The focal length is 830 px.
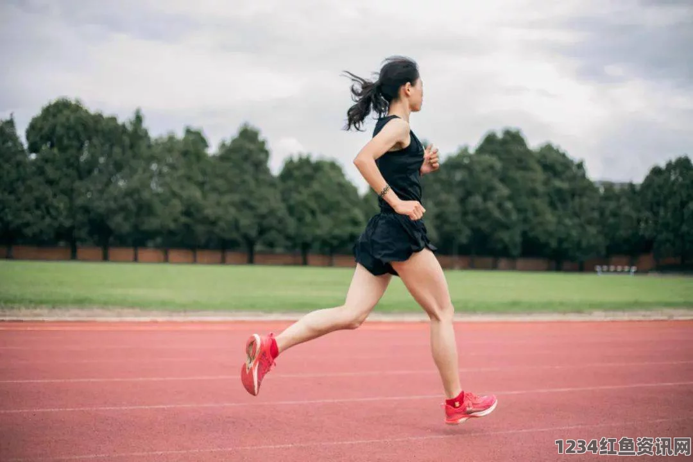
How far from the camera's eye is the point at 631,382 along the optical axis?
7.91 meters

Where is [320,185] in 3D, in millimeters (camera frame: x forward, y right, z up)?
(78500, -2452, 4268)

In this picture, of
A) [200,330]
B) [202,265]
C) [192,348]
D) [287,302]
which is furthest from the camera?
[202,265]

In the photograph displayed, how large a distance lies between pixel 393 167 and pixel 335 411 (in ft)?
6.61

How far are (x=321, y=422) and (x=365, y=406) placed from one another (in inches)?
28.9

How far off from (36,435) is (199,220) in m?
69.5

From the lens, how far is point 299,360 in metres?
9.09

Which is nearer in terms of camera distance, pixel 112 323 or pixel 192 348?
pixel 192 348

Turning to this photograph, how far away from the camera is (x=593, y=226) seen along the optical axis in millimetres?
79750

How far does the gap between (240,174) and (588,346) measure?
66014 millimetres

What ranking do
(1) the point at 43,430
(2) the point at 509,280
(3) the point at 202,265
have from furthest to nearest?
(3) the point at 202,265
(2) the point at 509,280
(1) the point at 43,430

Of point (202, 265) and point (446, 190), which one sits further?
point (446, 190)

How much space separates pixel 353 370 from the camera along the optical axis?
8445 mm

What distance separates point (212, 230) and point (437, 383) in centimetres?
6740

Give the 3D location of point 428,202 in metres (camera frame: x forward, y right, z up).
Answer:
(76.81, 7.55, 2.64)

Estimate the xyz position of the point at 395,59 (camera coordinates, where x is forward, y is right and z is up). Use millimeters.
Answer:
(5383, 318, 1110)

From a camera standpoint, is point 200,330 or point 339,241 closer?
point 200,330

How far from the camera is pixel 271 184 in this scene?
7750 centimetres

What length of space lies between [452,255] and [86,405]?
73401 millimetres

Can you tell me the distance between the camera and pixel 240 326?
13.9 meters

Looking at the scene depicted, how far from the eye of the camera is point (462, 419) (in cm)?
538

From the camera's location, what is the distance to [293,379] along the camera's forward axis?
7.70 m

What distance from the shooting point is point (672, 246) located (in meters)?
74.1
